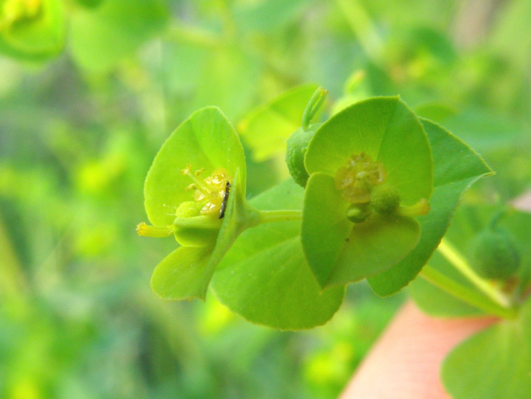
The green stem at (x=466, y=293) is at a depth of 6 centimeters.
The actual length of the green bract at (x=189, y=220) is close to 1 centimeter.
